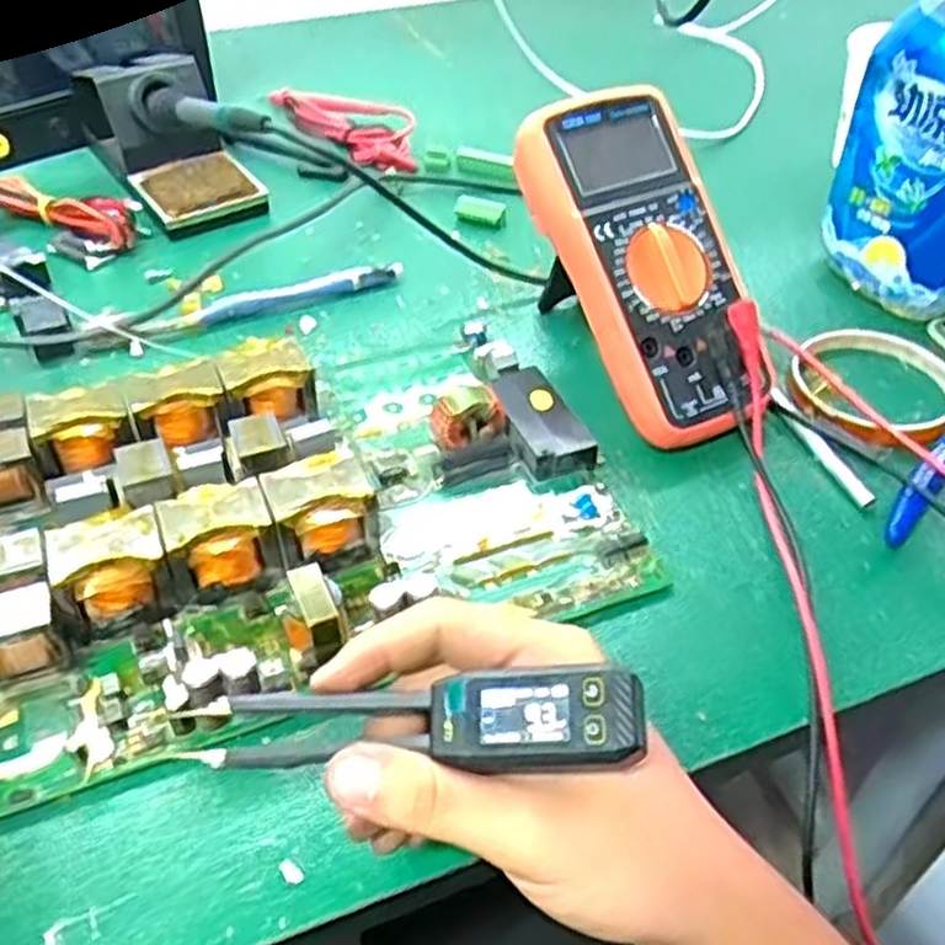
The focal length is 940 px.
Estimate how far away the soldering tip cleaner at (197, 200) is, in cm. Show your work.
Edges: (146, 209), (256, 177)
Real size across the view ≈ 7.5 cm
Size in pixels = √((256 − 146)² + (209 − 177)²) = 115 px
Depth = focal length × real size / size in pixels = 940 × 7.5 / 115 = 61.3 cm
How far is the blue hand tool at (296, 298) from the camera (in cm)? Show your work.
Edges: (191, 316), (402, 268)
Real size across the view ≈ 12.3 cm
Size in pixels = √((402 − 191)² + (316 − 268)²) = 216 px
Depth = focal length × real size / size in pixels = 940 × 12.3 / 216 = 53.5 cm
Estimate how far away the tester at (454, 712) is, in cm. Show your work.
Edges: (176, 754), (642, 754)
Real size across the view ≈ 13.3 cm
Size in pixels = 642 − 176 = 466 px
Depth = focal length × real size / size in pixels = 940 × 13.3 / 466 = 26.8 cm
